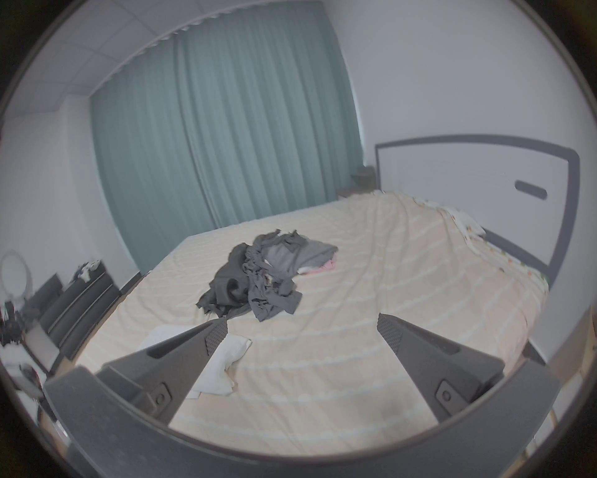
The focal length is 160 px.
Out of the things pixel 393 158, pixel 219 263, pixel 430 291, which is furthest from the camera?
pixel 393 158

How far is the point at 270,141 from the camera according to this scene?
4.696 ft

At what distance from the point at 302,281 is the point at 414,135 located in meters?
1.110

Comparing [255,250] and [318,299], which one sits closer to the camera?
[318,299]

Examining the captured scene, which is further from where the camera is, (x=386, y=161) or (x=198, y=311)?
(x=386, y=161)

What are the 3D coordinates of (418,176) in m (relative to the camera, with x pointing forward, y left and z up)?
(0.852, -0.777, 0.404)

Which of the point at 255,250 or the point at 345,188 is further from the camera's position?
the point at 345,188

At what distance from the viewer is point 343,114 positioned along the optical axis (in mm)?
1390

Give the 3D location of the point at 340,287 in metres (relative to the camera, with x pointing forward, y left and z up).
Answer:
(0.490, -0.135, -0.153)

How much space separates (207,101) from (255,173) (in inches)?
36.49

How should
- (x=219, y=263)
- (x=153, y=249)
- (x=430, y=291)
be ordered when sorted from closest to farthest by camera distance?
(x=430, y=291) → (x=219, y=263) → (x=153, y=249)

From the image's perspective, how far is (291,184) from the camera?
164.3 cm

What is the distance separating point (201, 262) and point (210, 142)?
4.065ft

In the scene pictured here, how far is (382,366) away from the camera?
0.823 feet

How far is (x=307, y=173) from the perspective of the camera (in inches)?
63.74

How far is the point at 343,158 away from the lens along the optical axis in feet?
5.288

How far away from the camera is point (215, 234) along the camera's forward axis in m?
1.310

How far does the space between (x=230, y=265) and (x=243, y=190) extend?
49.29 inches

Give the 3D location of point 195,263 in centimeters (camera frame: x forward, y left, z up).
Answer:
(86.8, 62.2, -14.7)

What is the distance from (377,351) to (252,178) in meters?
1.667

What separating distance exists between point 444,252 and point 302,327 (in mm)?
531

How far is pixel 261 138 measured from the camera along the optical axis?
1410 millimetres

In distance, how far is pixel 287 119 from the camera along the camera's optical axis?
1354mm
